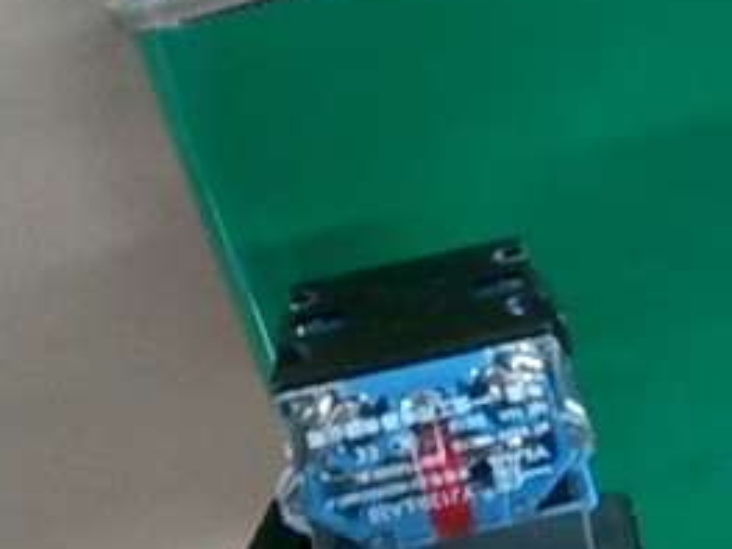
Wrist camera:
The range from the camera to the spot at pixel (4, 260) is 27.6 cm.
From the lens, the spot at pixel (697, 416) is about 21.9 cm away.
The image puts the spot at pixel (154, 232) at a depth of 27.4 cm.
Measured in 3D, the distance from the spot at pixel (4, 260) to the spot at pixel (474, 480) is 17.9 cm.
The spot at pixel (140, 383) appears at a camera distance of 29.0 cm.
In the real scene, the spot at pixel (697, 416) and the spot at pixel (154, 232) are separated by 13.7 cm, point to point.
